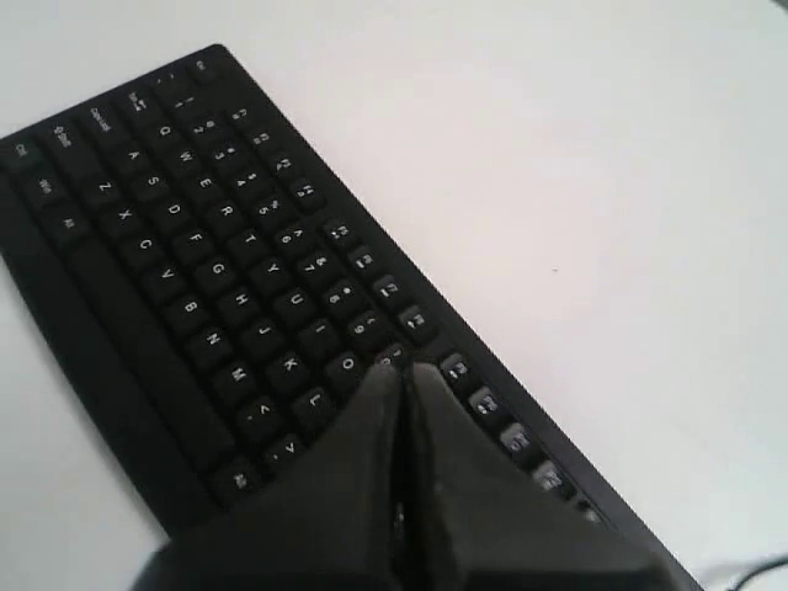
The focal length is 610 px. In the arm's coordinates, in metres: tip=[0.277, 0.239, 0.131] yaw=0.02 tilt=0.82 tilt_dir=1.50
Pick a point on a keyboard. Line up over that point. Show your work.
Keyboard: at (212, 288)
Where the gripper would land: (354, 511)
Gap right in the image ≈ -0.066 m
Gap up in the image ≈ 0.087 m
Image right, in the arm's axes = (cos(yaw), sin(yaw)) = (cos(0.02), sin(0.02)) = (1.000, 0.020)
Image up, in the arm's axes = (-sin(yaw), cos(yaw)) = (-0.020, 1.000)
Move = gap right × image right + gap up × image up = -0.066 × (1.000, 0.020) + 0.087 × (-0.020, 1.000) = (-0.068, 0.086) m
Target = tip + move = (0.277, 0.239) + (-0.068, 0.086) = (0.209, 0.325) m
Length of the move = √((-0.068)² + 0.086²) = 0.110 m
Lined up to begin with (within 0.02 m)? 0.110 ≥ 0.02, so no
